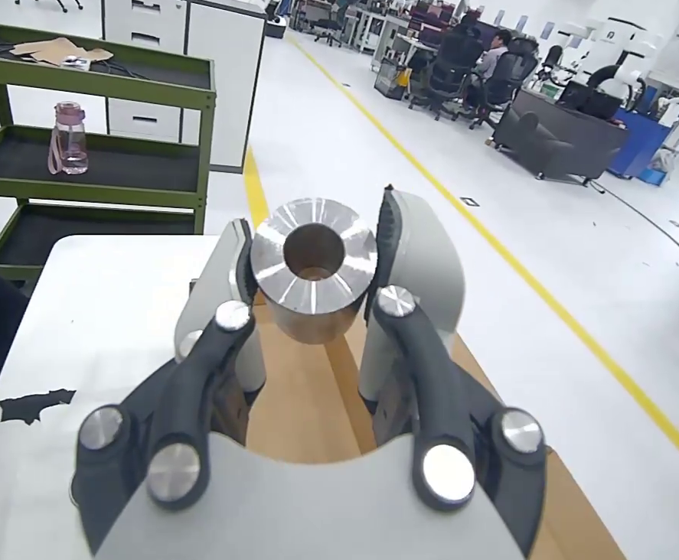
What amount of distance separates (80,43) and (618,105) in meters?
3.893

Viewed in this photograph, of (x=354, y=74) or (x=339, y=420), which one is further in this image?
(x=354, y=74)

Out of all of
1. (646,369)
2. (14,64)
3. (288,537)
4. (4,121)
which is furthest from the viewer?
(646,369)

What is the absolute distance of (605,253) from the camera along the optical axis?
2.410 meters

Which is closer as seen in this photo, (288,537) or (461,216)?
(288,537)

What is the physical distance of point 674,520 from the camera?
3.930ft

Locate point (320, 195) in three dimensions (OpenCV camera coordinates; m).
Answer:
(-0.113, -0.460, 1.968)

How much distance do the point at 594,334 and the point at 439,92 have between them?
2890 millimetres

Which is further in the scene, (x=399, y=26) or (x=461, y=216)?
(x=399, y=26)

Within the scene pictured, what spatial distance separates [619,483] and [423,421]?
160.4 cm

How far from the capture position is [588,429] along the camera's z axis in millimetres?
1362

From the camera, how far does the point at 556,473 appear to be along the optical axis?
1.674 ft

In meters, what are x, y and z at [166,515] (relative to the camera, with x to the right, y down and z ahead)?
(-0.026, 0.035, 0.058)

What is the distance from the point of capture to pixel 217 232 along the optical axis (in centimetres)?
152.6

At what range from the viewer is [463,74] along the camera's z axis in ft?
11.426

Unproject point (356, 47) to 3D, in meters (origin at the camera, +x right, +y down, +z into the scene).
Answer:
(0.245, -3.508, 5.067)

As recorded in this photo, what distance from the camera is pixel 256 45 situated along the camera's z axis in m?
1.504

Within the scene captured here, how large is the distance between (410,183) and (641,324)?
1489mm

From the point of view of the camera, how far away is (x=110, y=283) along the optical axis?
1.926 ft

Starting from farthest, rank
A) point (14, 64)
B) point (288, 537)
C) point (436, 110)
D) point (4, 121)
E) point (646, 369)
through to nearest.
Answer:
point (436, 110) > point (646, 369) > point (4, 121) > point (14, 64) > point (288, 537)

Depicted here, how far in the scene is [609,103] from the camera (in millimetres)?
2958

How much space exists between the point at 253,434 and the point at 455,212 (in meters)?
2.045

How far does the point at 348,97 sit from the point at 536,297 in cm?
259.6
